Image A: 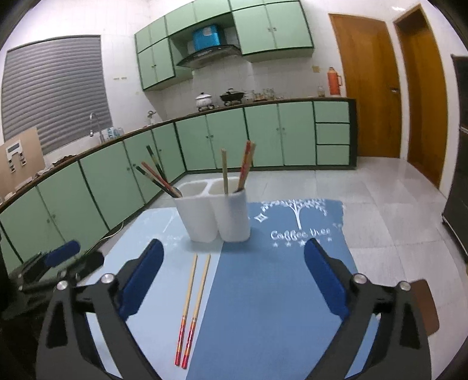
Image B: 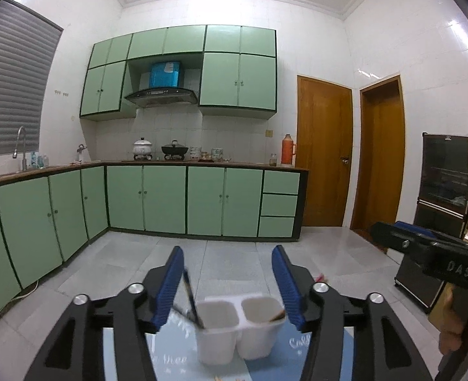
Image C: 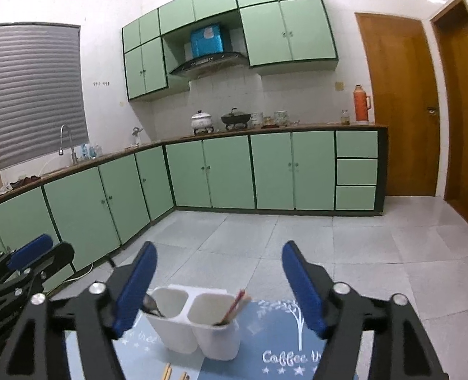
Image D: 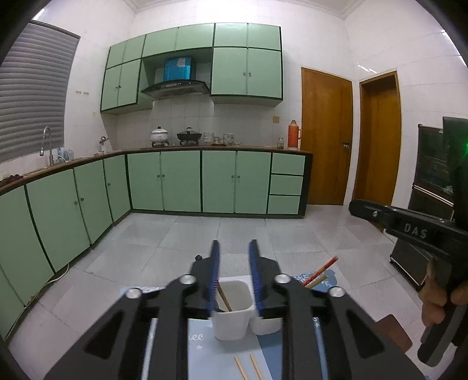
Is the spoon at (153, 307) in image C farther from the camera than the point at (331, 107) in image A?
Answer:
no
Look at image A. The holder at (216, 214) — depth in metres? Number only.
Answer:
0.36
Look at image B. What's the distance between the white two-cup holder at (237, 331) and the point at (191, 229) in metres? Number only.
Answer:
1.81
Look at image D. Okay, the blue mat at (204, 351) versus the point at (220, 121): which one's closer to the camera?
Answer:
blue mat at (204, 351)
